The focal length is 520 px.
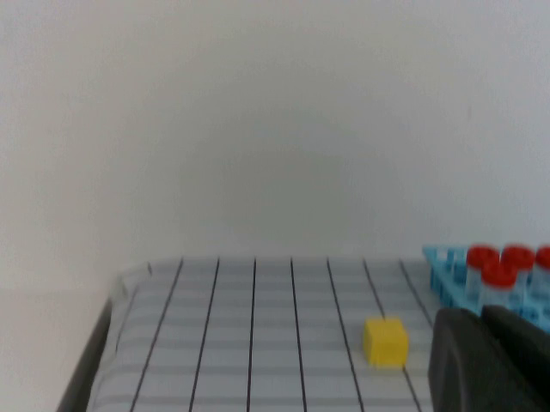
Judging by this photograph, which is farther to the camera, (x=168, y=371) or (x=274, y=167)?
(x=274, y=167)

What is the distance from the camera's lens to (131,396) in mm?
474

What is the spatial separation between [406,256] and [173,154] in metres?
0.35

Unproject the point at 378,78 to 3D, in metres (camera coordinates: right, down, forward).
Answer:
(0.119, -0.157, 0.618)

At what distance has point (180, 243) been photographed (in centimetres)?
71.9

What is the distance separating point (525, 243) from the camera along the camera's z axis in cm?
71.8

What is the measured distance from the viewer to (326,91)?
2.048 feet

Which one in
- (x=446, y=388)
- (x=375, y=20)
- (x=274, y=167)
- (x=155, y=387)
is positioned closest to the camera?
(x=446, y=388)

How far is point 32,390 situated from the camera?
0.56 meters

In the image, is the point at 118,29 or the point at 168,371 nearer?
the point at 168,371

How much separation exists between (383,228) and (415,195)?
62mm

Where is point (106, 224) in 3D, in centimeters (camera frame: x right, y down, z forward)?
(-22.8, 1.7, 70.3)

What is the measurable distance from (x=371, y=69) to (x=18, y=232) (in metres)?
0.50

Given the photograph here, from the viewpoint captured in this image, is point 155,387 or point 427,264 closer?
point 155,387

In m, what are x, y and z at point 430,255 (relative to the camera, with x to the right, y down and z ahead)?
(0.184, 0.052, 0.632)

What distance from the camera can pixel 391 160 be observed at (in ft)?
2.17

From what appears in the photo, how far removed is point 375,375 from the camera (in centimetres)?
50.9

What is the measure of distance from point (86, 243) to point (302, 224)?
0.966ft

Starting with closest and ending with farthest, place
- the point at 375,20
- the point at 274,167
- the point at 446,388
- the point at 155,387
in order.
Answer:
the point at 446,388 < the point at 155,387 < the point at 375,20 < the point at 274,167

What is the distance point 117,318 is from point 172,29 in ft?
1.13

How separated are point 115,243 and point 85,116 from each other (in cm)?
17.8

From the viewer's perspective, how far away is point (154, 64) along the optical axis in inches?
24.03

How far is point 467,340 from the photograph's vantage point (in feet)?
0.32
